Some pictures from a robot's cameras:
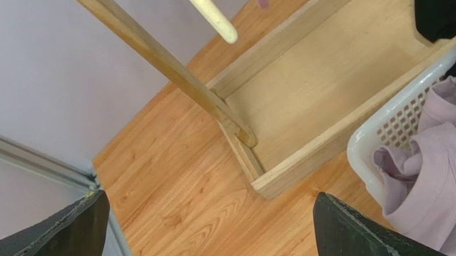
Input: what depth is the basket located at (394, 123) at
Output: 49.9 cm
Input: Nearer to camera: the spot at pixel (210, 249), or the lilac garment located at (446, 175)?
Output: The lilac garment located at (446, 175)
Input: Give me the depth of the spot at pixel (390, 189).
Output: 43.4 cm
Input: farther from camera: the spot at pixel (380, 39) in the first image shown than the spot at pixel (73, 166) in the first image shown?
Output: No
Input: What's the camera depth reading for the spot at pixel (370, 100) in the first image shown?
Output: 56.0 cm
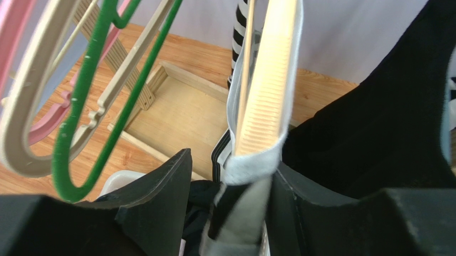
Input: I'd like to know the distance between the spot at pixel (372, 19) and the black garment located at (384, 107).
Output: 31.2 cm
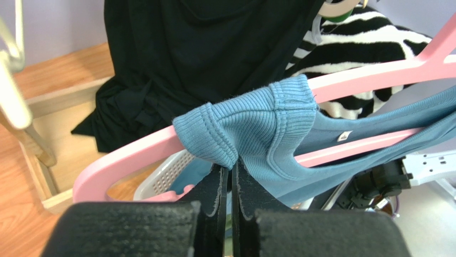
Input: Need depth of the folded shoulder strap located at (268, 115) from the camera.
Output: 10.7 cm
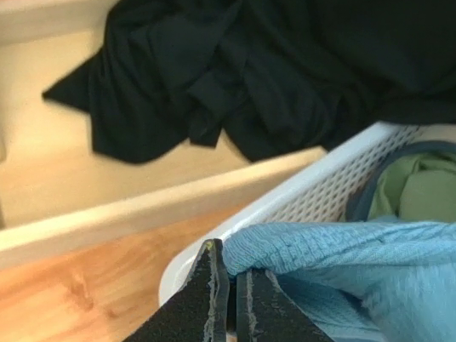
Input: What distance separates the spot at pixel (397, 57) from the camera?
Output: 44.0 cm
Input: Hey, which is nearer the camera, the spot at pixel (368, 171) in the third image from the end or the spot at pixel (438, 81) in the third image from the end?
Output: The spot at pixel (438, 81) in the third image from the end
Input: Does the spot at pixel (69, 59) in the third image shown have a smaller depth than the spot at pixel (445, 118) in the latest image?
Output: No
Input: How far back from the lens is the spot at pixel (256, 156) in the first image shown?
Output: 67.2 cm
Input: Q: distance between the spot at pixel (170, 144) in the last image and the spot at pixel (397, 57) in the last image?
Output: 21.9 cm
